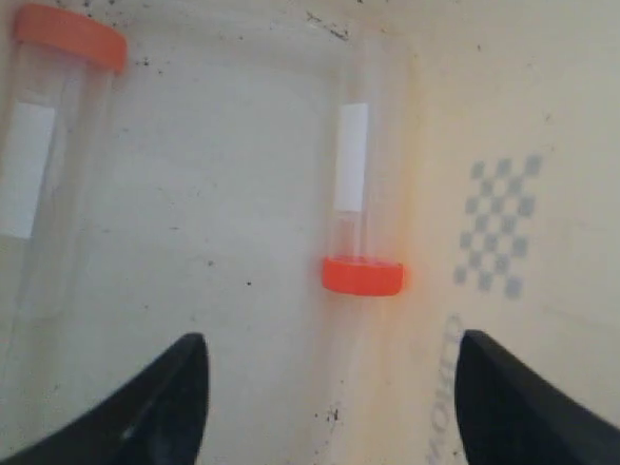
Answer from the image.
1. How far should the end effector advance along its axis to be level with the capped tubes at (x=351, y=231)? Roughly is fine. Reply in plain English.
For the fingertips to be even with the capped tubes at (x=351, y=231), the arm must advance 11cm.
